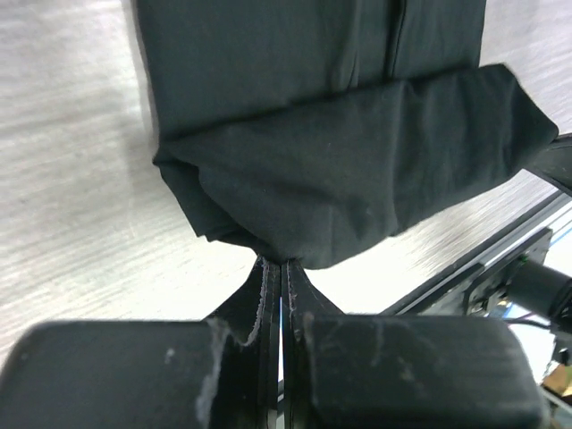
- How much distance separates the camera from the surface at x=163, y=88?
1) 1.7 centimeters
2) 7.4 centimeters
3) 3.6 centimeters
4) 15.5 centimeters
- 4) 15.5 centimeters
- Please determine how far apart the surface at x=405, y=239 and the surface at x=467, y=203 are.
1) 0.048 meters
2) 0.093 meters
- 2) 0.093 meters
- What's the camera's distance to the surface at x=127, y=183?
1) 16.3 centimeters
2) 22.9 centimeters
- 1) 16.3 centimeters
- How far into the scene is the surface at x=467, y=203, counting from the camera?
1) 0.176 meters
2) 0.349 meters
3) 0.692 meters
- 2) 0.349 meters
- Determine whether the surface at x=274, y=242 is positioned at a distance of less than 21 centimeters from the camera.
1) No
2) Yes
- 2) Yes
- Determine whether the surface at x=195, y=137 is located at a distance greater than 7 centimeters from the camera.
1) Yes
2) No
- 1) Yes
